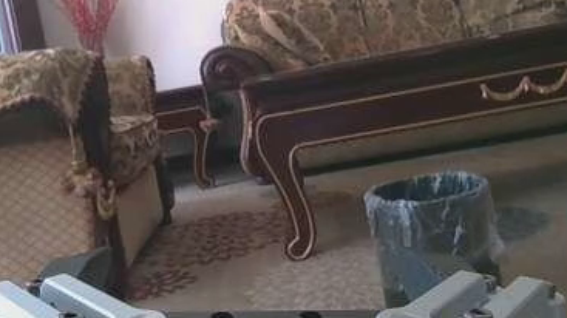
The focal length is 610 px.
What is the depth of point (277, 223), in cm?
207.7
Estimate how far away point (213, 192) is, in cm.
281.7
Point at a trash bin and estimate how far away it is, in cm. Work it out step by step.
Position in the image: (433, 227)
Endpoints: (375, 247), (495, 222)
Apparent size = sqrt((495 - 375)**2 + (247 - 222)**2) = 123 px
Physical size ~ 21.0 cm
Depth = focal length * physical size / apparent size = 610 * 21.0 / 123 = 104.1 cm
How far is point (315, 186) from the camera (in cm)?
255.7
